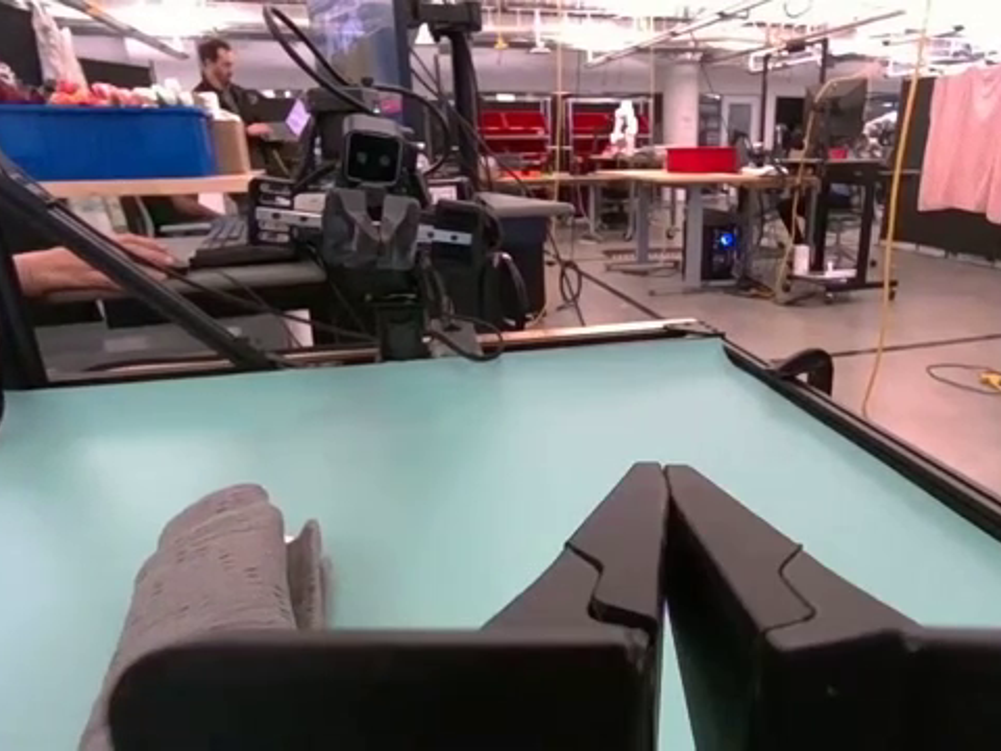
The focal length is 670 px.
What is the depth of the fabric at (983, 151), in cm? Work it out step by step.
Real size ≈ 74.4 cm
Opposite edges: (973, 212), (997, 68)
Size in pixels = √((997 - 973)² + (212 - 68)²) = 146 px
Depth = focal length · real size / size in pixels = 670 · 74.4 / 146 = 341.4 cm
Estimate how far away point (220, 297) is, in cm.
84.5
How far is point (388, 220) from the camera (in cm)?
56.7
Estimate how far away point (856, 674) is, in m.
0.04
